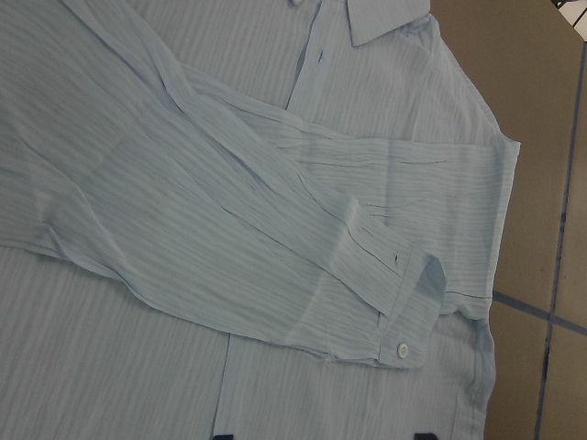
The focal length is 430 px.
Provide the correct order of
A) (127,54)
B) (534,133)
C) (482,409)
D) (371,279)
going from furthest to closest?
(534,133) > (482,409) > (371,279) > (127,54)

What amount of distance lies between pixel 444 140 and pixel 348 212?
14.8 cm

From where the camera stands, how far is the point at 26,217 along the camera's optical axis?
0.734 ft

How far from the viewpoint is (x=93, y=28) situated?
0.248 metres

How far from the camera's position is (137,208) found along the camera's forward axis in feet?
0.829

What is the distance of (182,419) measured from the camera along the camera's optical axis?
0.267 m

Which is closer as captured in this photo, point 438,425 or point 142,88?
point 142,88

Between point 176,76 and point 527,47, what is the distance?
18.01 inches

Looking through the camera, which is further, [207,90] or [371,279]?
[371,279]

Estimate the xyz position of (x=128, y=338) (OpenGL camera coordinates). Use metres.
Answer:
(-0.098, -0.069, -0.253)

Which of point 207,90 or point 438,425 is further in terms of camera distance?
point 438,425

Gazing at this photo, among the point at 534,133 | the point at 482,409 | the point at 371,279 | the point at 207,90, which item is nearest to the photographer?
the point at 207,90

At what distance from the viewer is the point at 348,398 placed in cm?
33.9

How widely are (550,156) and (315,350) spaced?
0.420 meters

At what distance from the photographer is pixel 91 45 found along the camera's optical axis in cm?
24.6

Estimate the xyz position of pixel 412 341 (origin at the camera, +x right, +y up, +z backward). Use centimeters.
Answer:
(10.6, -10.6, -38.1)

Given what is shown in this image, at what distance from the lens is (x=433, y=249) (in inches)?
15.91

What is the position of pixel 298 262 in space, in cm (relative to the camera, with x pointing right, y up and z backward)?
(0.3, -3.0, -31.9)

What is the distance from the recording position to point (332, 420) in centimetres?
32.5

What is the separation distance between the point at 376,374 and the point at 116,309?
218 mm

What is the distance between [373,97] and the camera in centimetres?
37.2

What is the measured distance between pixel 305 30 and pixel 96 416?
303 millimetres

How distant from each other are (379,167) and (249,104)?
131 mm
